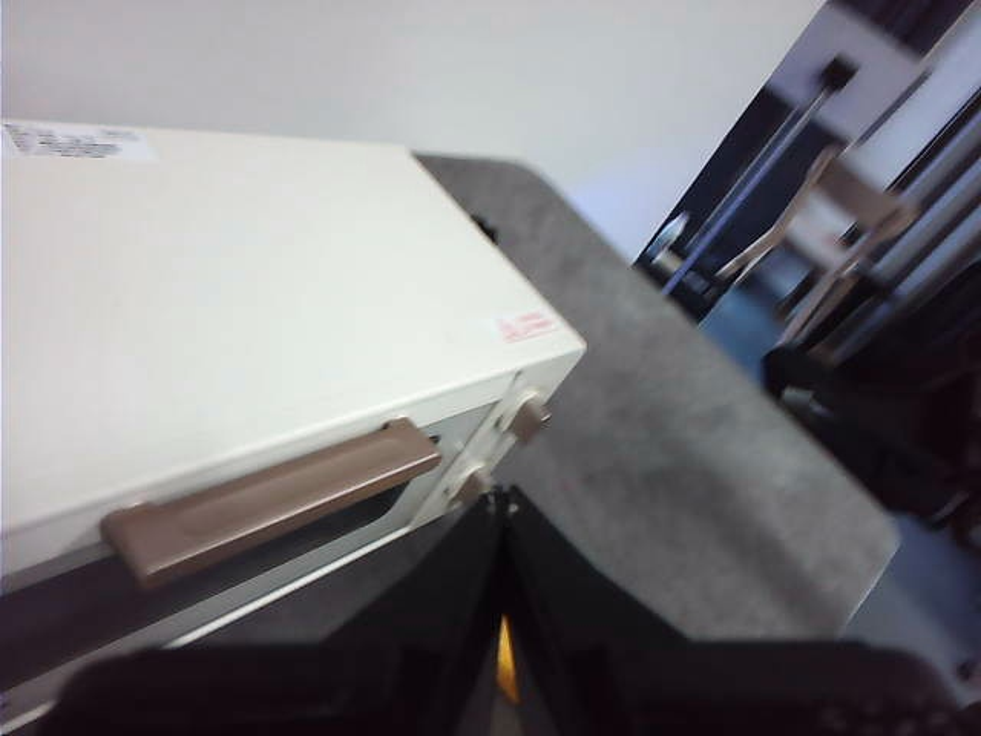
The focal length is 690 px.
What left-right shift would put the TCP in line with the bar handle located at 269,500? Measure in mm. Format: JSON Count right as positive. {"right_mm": -88}
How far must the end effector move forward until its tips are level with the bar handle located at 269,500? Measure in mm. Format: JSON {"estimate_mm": 121}
